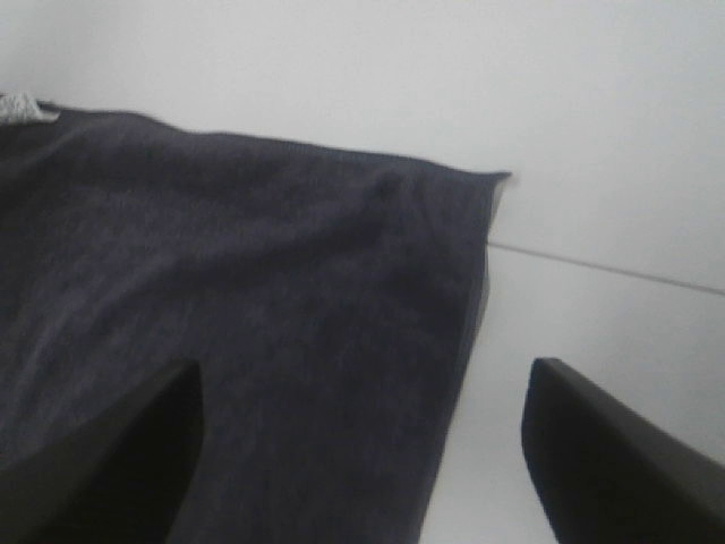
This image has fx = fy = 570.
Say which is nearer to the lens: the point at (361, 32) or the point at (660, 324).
The point at (660, 324)
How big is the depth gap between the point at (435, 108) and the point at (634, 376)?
Approximately 0.058m
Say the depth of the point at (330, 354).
Approximately 0.279m
